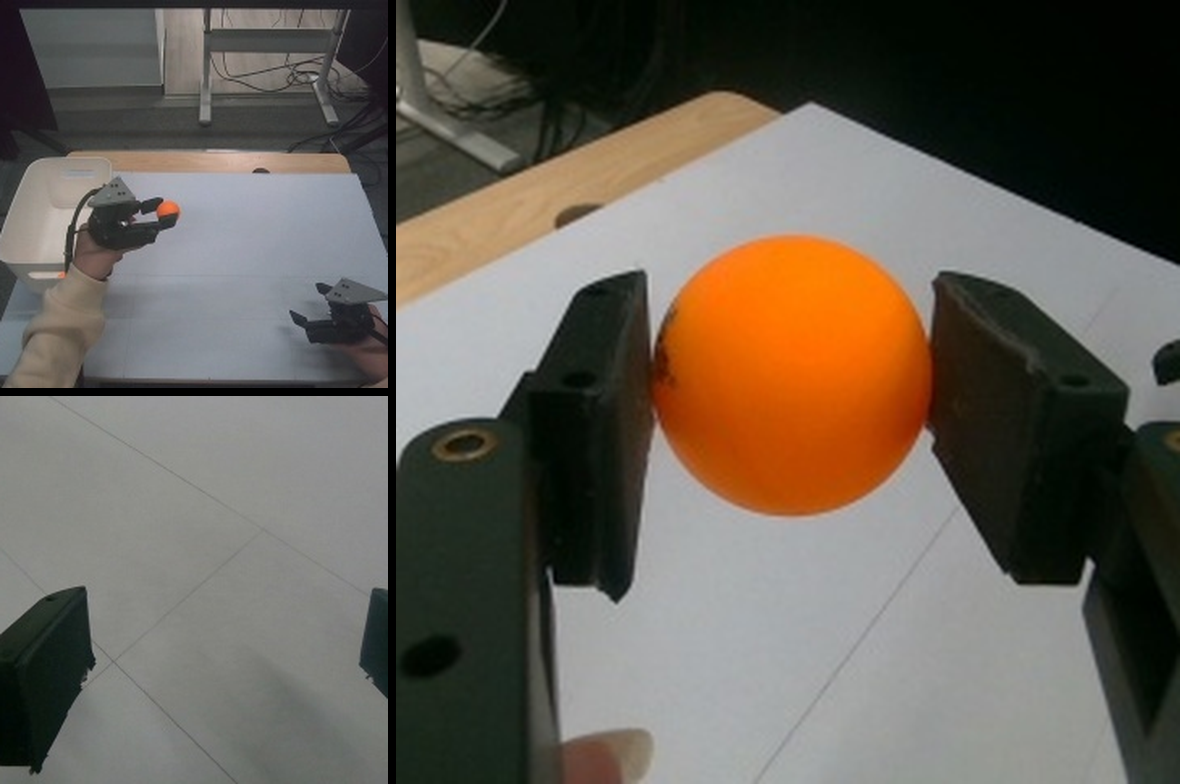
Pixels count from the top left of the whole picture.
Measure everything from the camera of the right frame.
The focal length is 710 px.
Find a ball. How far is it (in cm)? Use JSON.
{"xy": [795, 373], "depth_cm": 10.4}
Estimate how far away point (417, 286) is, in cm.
44.5
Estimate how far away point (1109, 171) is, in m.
1.07
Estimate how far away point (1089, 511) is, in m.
0.08
